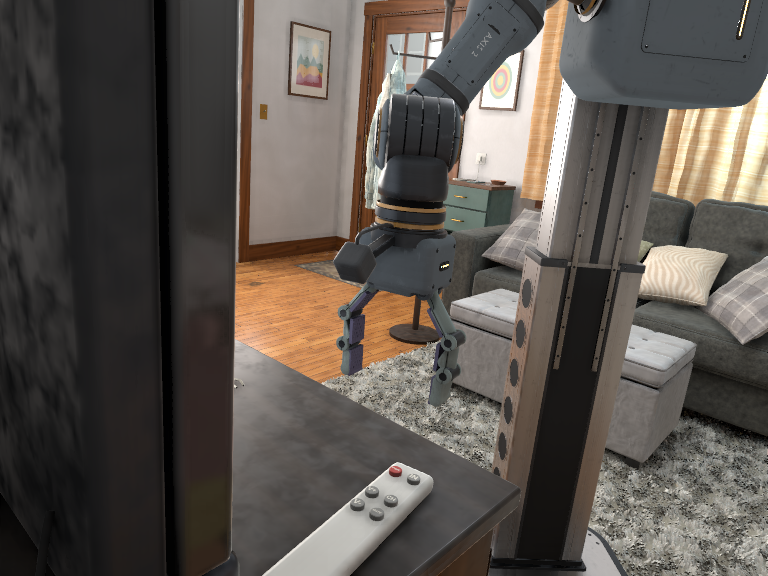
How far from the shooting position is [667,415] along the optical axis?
7.163ft

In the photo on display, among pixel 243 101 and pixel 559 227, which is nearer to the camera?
pixel 559 227

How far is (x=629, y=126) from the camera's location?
1004 millimetres

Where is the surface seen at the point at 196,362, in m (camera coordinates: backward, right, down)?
(-0.344, -0.114, 0.045)

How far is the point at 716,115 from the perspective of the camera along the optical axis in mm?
3097

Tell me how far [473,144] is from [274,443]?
152.59 inches

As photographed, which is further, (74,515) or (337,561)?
(337,561)

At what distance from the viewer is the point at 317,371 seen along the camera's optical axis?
2730 millimetres

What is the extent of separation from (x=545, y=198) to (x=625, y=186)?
0.476 ft

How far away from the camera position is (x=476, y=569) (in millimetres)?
616

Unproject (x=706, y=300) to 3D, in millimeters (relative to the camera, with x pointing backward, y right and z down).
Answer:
(-2575, 1466, 57)

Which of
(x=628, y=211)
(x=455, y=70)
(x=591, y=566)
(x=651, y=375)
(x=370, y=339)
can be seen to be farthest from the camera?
(x=370, y=339)

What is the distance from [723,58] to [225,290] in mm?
795

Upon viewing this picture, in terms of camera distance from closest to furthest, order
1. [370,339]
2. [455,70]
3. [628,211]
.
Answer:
1. [455,70]
2. [628,211]
3. [370,339]

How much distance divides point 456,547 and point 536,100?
3685 millimetres

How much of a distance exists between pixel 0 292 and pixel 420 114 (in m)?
0.33

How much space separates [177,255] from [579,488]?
1.12 meters

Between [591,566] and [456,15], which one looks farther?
[456,15]

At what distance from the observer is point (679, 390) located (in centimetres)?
223.3

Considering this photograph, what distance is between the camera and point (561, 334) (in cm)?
109.8

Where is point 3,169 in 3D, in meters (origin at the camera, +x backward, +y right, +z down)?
(-0.345, -0.232, -0.072)

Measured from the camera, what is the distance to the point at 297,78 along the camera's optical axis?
181.29 inches

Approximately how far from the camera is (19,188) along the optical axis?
0.33m
